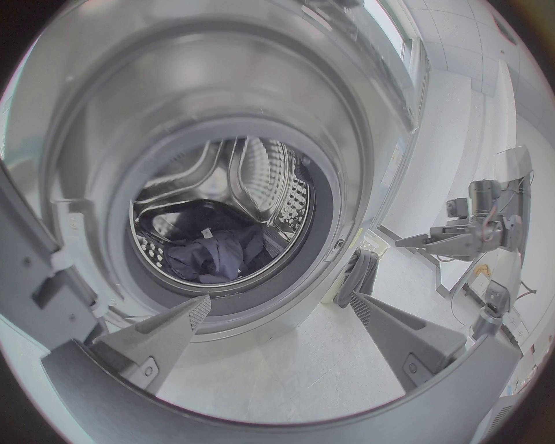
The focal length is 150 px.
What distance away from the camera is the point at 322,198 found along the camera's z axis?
0.715 ft

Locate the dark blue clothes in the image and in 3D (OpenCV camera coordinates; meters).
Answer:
(210, 254), at (-0.156, 0.076, 0.329)

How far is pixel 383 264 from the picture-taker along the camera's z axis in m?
1.208

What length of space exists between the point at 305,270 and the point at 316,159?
211 mm

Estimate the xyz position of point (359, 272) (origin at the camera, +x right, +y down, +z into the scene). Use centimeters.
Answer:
(31.3, 19.2, 51.2)

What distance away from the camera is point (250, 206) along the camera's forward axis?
0.486m

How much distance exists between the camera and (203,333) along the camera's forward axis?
0.230m

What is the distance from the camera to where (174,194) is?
0.343 meters

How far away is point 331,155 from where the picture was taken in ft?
0.524

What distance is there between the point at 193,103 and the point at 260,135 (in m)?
0.055

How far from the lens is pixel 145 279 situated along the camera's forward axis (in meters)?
0.153

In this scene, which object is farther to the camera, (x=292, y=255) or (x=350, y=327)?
(x=350, y=327)

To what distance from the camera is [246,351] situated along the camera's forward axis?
0.411 meters

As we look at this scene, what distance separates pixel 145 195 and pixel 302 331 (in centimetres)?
72.6

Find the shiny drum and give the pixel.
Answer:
[260,173]

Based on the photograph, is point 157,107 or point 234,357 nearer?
point 157,107

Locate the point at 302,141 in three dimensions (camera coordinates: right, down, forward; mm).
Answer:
(24, -75, 130)

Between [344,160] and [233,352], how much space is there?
0.564 m
